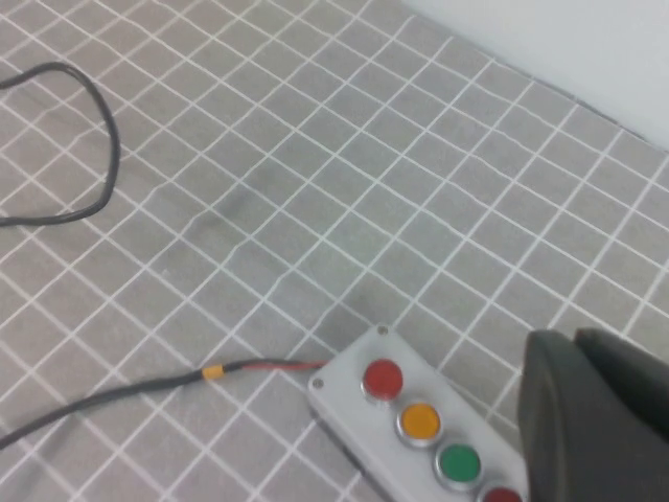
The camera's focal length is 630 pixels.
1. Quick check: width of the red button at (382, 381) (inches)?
~1.0 inches.
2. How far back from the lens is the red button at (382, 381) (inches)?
~16.0 inches.
